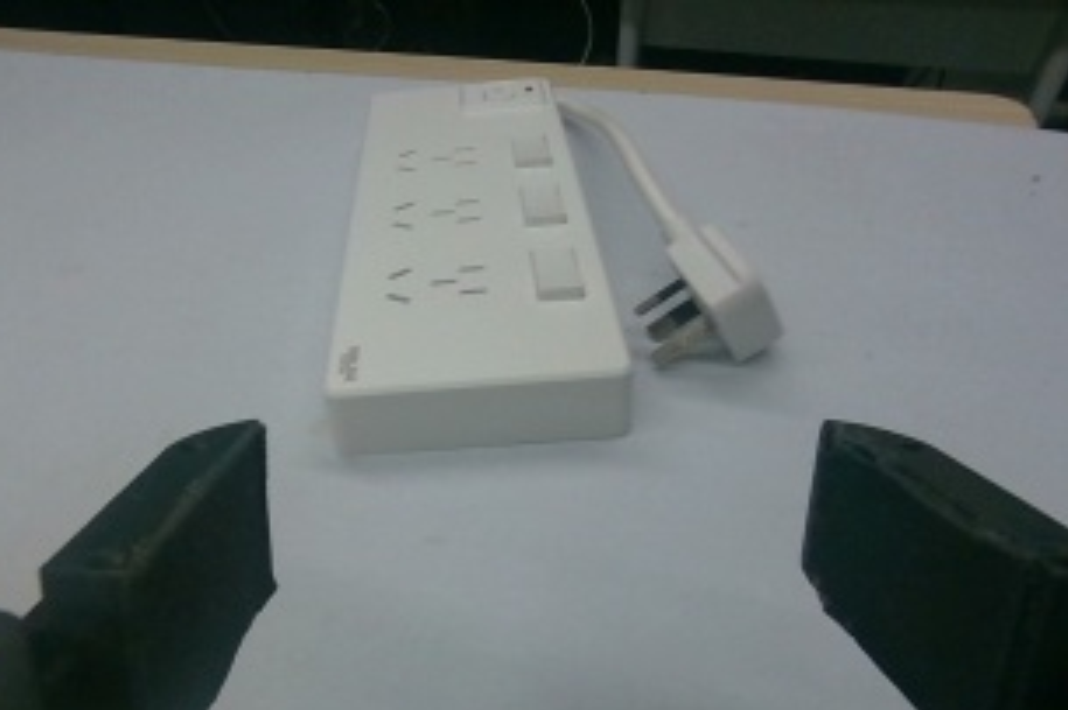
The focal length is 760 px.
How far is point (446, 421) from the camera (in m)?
0.22
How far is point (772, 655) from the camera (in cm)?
17.1
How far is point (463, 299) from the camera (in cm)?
23.5
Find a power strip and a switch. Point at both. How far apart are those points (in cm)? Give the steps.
Power strip: pixel (477, 351), depth ≈ 21.8 cm
Switch: pixel (555, 260), depth ≈ 24.4 cm
Difference across the image ≈ 4.0 cm
Depth difference = 24.4 - 21.8 = 2.6 cm
Total distance = √(difference across the image² + depth difference²) = √(4.0² + 2.6²) = 4.8 cm
